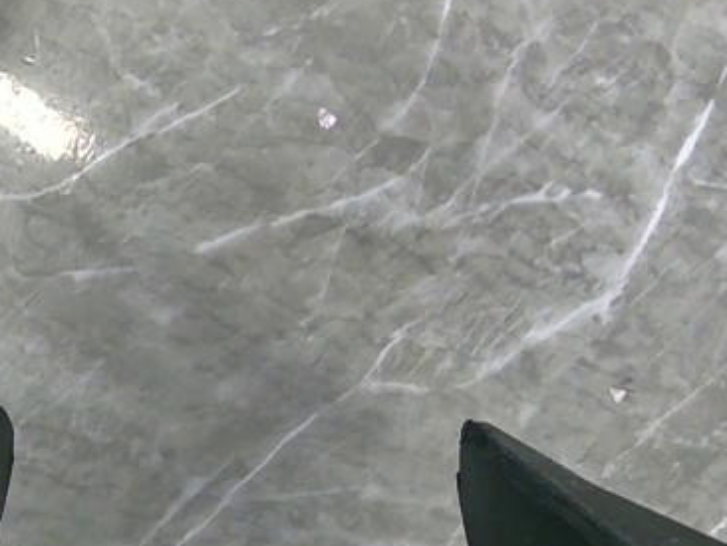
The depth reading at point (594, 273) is 34.0 centimetres.
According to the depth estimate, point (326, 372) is 29.6 centimetres from the camera.
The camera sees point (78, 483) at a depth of 26.2 centimetres.
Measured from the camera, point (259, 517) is 29.1 centimetres away.
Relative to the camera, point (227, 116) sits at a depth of 27.2 centimetres.
